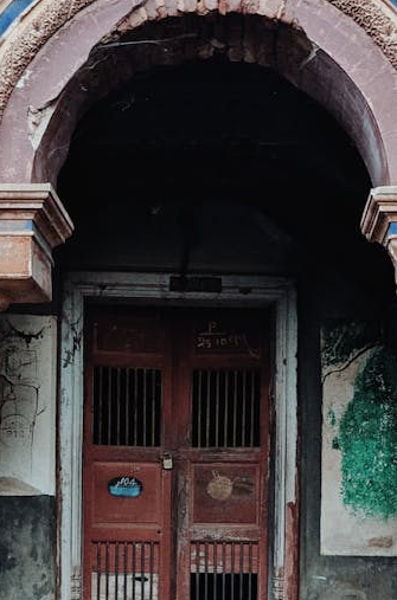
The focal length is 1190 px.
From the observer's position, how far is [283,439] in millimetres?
6594

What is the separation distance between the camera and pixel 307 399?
6507 millimetres

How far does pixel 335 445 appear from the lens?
641 cm

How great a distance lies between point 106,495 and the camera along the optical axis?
21.9 ft

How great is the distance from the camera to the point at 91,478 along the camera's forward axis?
6.66 meters

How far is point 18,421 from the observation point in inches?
250

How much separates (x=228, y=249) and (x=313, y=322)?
24.9 inches

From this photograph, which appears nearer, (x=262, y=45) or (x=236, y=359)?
(x=262, y=45)

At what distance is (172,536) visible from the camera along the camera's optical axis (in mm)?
6670

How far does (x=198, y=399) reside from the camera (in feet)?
22.2

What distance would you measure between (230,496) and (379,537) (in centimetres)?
90

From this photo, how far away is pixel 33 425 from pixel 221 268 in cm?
135

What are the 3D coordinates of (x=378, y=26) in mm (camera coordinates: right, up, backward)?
(693, 1045, -4670)

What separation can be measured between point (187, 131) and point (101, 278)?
933 millimetres

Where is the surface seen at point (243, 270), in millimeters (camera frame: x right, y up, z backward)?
(251, 161, -6651)

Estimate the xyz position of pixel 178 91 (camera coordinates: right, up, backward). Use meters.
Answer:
(-0.10, 1.06, -6.23)

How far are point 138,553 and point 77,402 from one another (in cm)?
93

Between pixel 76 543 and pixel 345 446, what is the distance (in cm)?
158

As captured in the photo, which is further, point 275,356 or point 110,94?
point 275,356

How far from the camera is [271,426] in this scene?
670 centimetres
